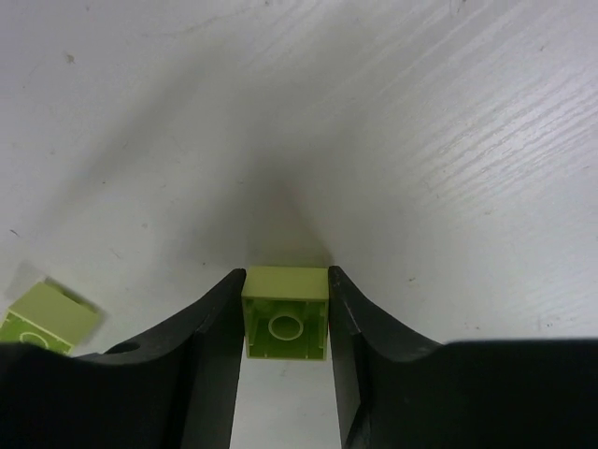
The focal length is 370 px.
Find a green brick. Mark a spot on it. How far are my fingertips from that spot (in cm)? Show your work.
Where the fingertips would meet: pixel (287, 275), depth ≈ 14.9 cm
Green brick: pixel (285, 298), depth ≈ 13.3 cm
Forward = object depth - fingertip depth = 13.3 - 14.9 = -1.6 cm
Right of the fingertips ≈ 0.0 cm
Down from the fingertips ≈ 0.6 cm
Total distance = √(forward² + right² + down²) = √((-1.6)² + 0.0² + 0.6²) = 1.7 cm
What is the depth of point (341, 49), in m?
0.111
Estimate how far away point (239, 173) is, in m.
0.135
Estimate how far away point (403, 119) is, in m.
0.120
